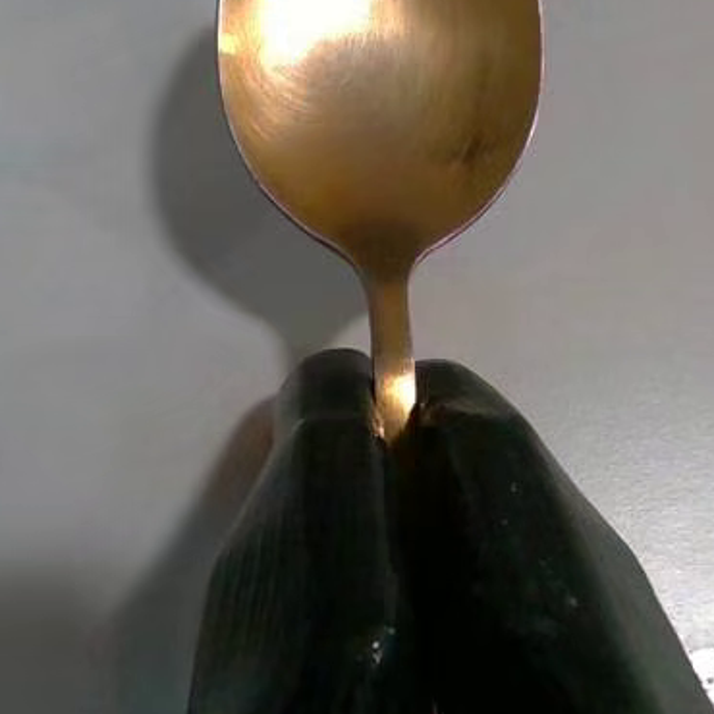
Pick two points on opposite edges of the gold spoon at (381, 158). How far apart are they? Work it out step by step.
Real span ≈ 3.7 cm
Endpoints: (244, 158), (520, 158)
Span in pixels = 520 − 244 = 276 px
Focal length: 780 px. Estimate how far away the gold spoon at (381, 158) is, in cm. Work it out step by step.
Depth = focal length × real span ÷ span in pixels = 780 × 3.7 ÷ 276 = 10.5 cm
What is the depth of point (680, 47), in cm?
13.7
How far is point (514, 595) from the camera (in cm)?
5.9
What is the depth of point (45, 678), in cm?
10.2
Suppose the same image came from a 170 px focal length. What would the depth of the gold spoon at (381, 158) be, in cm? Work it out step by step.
Depth = focal length × real span ÷ span in pixels = 170 × 3.7 ÷ 276 = 2.3 cm
